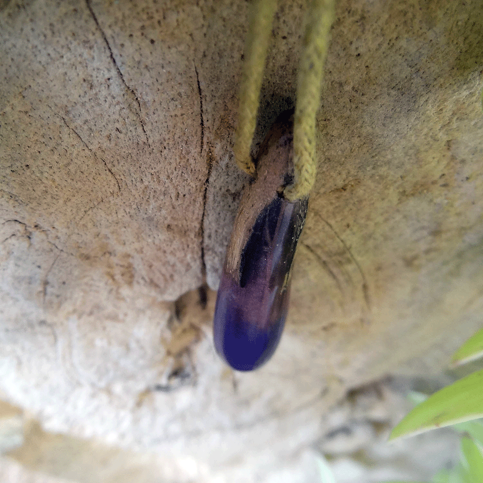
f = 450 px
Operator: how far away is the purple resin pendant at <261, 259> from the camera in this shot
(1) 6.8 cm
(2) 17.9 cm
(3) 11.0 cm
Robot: 1
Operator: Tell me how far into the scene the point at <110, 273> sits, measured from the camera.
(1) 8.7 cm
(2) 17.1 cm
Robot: 1
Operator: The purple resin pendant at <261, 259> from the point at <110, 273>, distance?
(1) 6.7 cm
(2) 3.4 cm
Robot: 2
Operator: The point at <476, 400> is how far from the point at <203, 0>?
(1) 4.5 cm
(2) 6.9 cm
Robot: 2
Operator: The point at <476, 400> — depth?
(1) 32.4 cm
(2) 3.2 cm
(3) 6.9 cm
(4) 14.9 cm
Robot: 3
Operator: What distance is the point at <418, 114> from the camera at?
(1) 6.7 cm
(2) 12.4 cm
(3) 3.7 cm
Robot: 1
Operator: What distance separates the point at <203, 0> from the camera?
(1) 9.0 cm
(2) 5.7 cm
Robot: 2
